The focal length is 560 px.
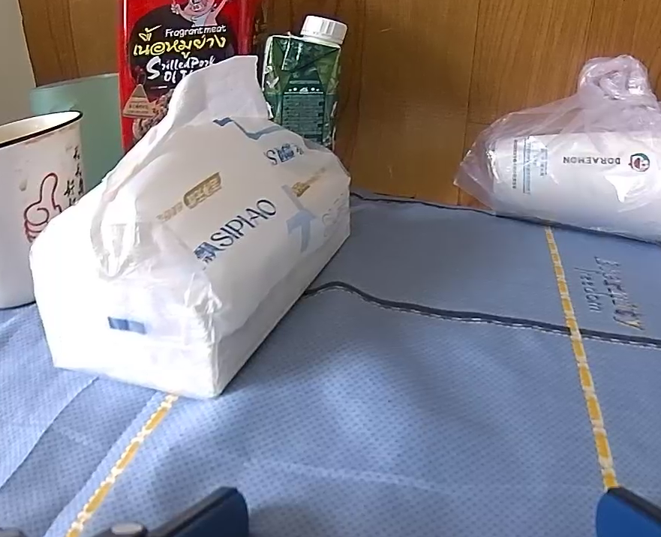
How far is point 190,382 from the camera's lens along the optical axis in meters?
0.193

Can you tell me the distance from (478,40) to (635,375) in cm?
31.4

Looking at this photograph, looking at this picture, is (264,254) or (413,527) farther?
(264,254)

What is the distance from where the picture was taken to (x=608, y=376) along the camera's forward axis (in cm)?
20.6

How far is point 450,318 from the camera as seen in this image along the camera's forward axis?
24.8 centimetres

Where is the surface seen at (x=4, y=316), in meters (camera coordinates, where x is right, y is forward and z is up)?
(-0.172, 0.255, -0.017)

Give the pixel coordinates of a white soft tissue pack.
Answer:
[191,268]

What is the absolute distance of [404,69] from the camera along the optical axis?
0.441 meters

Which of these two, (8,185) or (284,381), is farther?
(8,185)

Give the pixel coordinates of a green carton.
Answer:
(304, 81)

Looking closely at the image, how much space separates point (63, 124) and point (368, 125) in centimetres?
27.1

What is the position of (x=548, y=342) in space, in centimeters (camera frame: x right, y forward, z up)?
(9.5, 23.0, -3.1)

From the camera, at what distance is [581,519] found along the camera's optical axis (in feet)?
0.467

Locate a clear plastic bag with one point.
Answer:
(600, 178)

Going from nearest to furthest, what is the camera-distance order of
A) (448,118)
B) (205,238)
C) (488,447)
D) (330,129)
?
1. (488,447)
2. (205,238)
3. (330,129)
4. (448,118)

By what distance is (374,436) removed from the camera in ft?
0.584

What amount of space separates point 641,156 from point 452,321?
19.4 cm

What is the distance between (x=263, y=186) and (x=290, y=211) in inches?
0.63

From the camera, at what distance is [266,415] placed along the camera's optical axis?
7.27 inches

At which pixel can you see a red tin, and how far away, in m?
(191, 28), 0.324 m

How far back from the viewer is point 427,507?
0.150m
